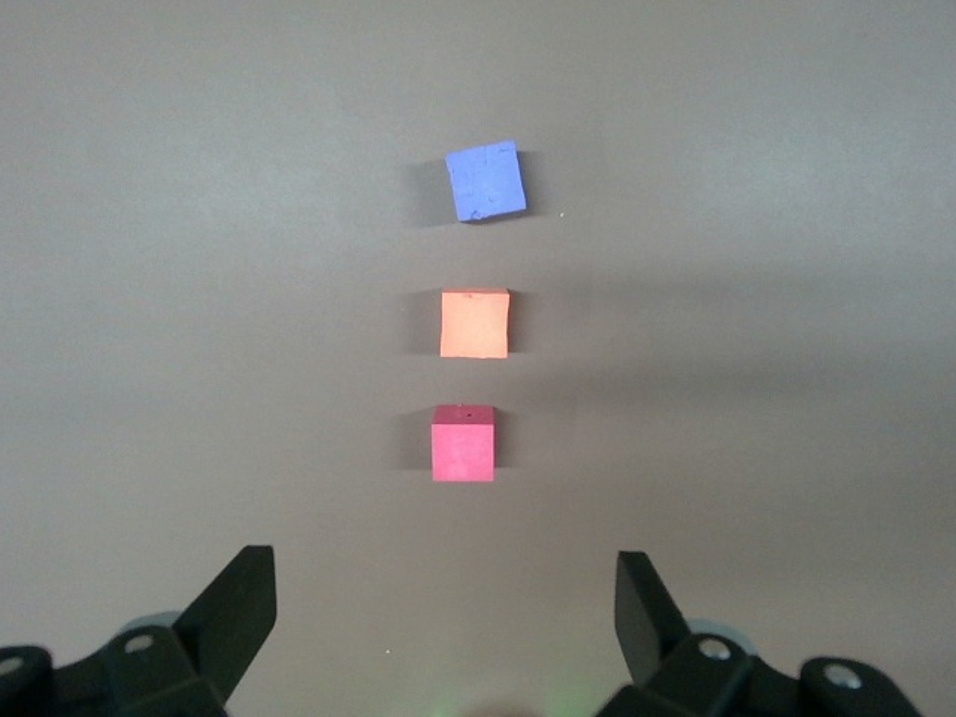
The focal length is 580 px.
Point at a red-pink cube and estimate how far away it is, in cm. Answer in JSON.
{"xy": [463, 429], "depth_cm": 55.9}
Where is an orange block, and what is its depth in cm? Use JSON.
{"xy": [472, 312], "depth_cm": 53.3}
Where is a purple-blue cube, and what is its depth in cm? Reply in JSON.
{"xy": [486, 172], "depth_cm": 50.6}
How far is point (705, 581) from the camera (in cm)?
66.1
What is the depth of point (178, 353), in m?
0.600
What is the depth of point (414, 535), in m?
0.648
